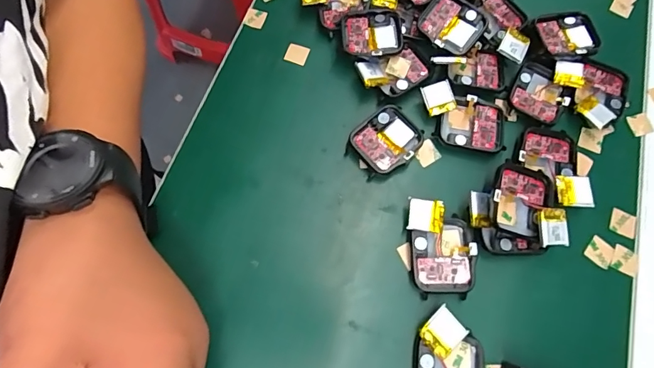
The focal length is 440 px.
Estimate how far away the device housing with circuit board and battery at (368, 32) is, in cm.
31.9
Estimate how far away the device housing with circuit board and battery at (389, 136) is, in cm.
29.6
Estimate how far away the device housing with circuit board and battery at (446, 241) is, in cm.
26.7
